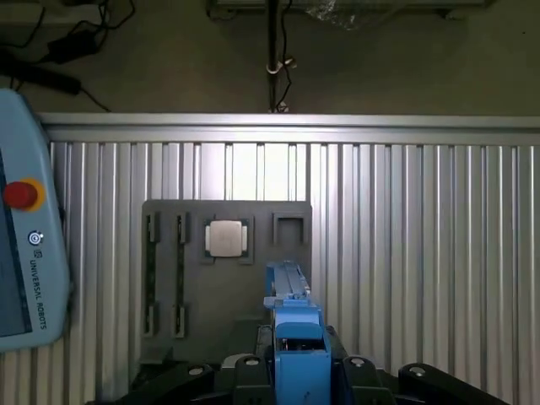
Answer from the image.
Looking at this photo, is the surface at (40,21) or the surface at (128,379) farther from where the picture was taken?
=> surface at (40,21)
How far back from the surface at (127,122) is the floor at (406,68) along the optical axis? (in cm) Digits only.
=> 82.8
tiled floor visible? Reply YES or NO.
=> NO
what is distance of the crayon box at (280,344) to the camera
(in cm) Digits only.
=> not in view
